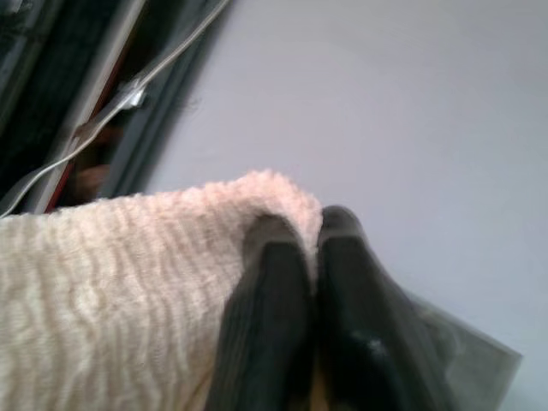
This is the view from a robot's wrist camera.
What's the depth to the spot at pixel column 259, row 205?
about 81mm
What's the depth to the spot at pixel column 187, row 359?
about 79mm
What's the depth to the spot at pixel column 49, row 17?
about 873mm
